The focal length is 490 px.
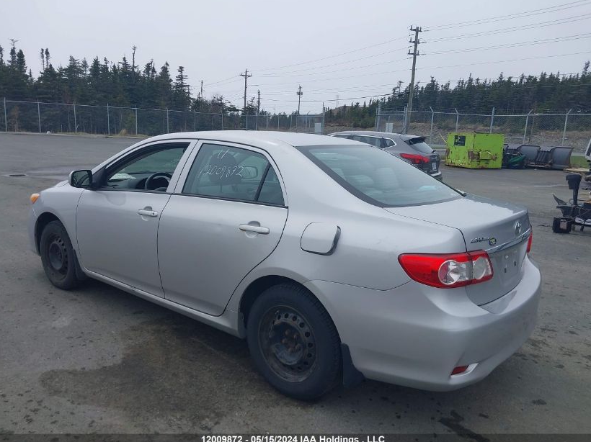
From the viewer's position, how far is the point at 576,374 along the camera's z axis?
3.46 m

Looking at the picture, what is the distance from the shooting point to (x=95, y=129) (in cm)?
4140

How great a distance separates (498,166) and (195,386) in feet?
74.0

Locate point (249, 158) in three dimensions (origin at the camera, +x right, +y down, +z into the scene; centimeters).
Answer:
(-33, -44, 344)

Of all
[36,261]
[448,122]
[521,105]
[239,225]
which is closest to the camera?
[239,225]

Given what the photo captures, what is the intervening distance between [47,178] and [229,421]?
11861 mm

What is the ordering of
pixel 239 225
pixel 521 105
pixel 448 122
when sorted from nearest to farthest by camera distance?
pixel 239 225
pixel 448 122
pixel 521 105

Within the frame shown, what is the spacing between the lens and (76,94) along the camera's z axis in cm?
5039

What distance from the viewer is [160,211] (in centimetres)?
370

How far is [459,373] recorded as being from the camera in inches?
100

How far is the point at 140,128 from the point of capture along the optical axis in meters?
42.6

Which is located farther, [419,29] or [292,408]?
[419,29]

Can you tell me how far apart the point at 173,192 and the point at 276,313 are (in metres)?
1.35

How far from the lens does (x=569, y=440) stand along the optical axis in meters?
2.71

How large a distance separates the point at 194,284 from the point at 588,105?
5879cm

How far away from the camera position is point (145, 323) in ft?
13.4

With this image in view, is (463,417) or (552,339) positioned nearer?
(463,417)

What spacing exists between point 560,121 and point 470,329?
30.2 m

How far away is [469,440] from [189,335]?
2201 mm

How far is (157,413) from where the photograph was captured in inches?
112

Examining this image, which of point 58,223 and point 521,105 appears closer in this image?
point 58,223

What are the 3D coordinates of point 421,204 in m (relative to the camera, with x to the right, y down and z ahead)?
(0.79, -0.10, 3.06)

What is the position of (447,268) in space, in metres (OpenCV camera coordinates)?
(0.78, 0.24, 2.49)
